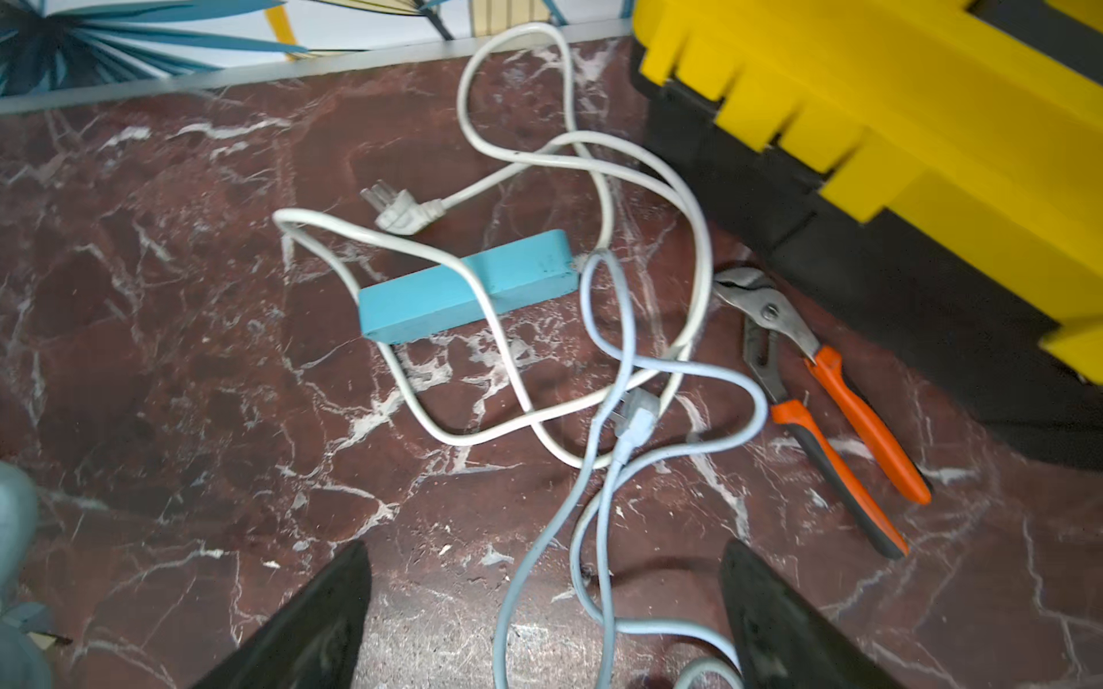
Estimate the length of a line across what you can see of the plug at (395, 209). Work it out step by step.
True size ≈ 5.7 cm
Edges: (365, 200), (431, 221)
Apparent size = √((431 − 365)² + (221 − 200)²) = 69 px
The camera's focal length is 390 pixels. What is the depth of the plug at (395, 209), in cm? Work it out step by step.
Depth = focal length × true size / apparent size = 390 × 5.7 / 69 = 32.2 cm
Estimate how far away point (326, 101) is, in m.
0.362
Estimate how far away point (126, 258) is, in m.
0.363
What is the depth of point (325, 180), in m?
0.350
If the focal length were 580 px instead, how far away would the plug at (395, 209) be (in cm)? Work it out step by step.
Depth = focal length × true size / apparent size = 580 × 5.7 / 69 = 47.9 cm
